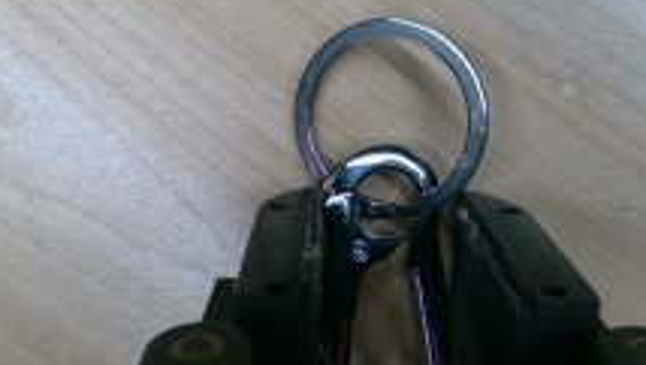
How far off is the key clip @ column 381, row 315 from whoever took this picture (mm)?
Answer: 98
What is the distance between the camera and pixel column 475, row 7 (mm)?
Answer: 102
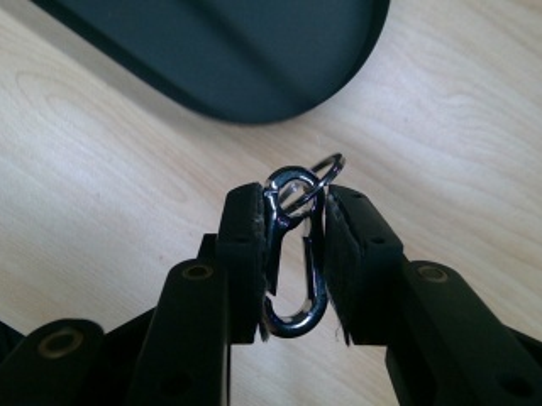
How far off is pixel column 497, row 80 from whoever took this picture (mm)?
Answer: 237
What is the distance between the camera and the black oval metal tray @ column 244, row 58 (mm)?
Answer: 222
